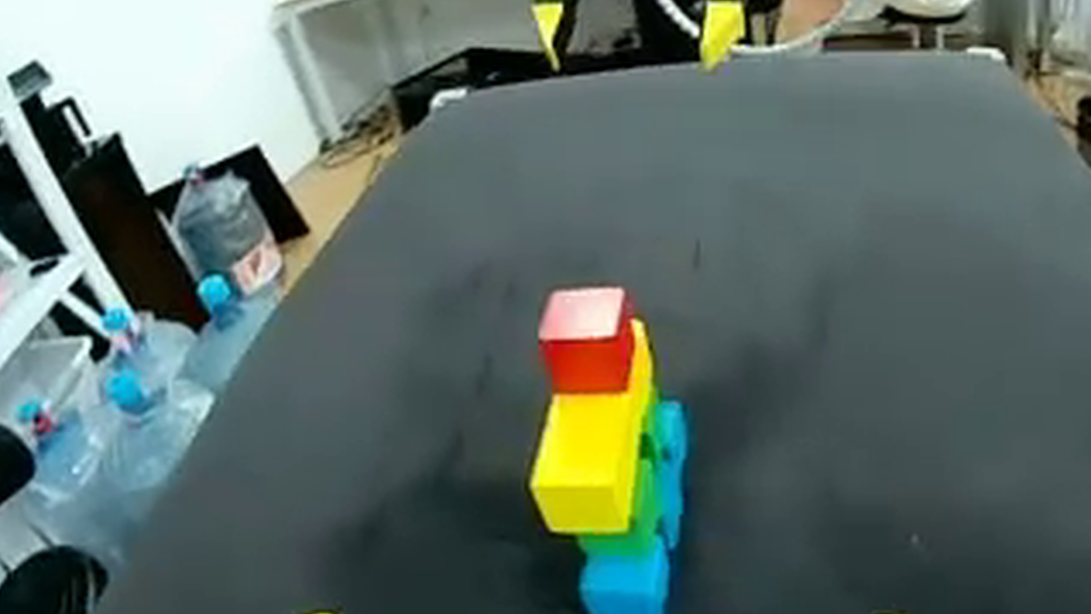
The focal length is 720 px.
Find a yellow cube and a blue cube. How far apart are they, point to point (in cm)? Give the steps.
Yellow cube: pixel (591, 433), depth ~ 27.2 cm
Blue cube: pixel (622, 588), depth ~ 28.7 cm
Offset in the image plane ~ 6.7 cm
Depth offset = 28.7 - 27.2 = 1.5 cm
Distance = sqrt(offset in the image plane**2 + depth offset**2) = sqrt(6.7**2 + 1.5**2) = 6.9 cm
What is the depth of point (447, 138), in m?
0.764
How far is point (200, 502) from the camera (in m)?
0.412
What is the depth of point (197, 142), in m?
2.223
